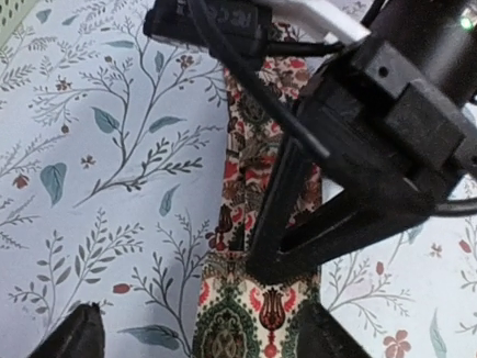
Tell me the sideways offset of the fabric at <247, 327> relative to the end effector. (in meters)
0.020m right.
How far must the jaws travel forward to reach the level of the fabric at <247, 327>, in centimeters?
About 2.9cm.
